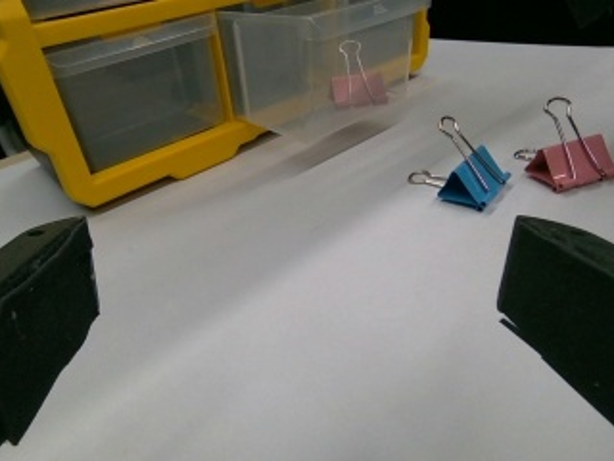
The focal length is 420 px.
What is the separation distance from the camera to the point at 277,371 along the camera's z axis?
166mm

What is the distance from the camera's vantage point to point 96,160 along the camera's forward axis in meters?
0.272

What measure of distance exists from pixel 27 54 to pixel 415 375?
25.0 cm

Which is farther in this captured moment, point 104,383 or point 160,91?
point 160,91

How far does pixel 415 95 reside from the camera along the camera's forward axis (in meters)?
0.433

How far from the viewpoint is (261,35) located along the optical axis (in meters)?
0.268

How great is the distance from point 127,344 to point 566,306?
0.169 meters

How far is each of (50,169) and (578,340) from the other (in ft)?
1.109

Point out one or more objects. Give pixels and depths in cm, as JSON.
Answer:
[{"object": "pink binder clip", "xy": [576, 160], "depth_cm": 26.4}, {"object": "blue binder clip", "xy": [472, 179], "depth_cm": 25.1}]

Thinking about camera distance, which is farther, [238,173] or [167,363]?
[238,173]

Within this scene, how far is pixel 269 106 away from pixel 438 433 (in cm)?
22.7

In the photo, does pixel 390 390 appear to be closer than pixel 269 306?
Yes

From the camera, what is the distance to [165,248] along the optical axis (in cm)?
23.8

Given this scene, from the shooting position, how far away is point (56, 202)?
294 millimetres

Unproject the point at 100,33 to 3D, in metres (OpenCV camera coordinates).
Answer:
(-0.124, -0.118, 0.239)

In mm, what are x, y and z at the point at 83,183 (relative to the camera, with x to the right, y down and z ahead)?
(-146, -31, 259)

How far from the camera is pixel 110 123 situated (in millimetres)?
271

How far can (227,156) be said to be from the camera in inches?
13.02
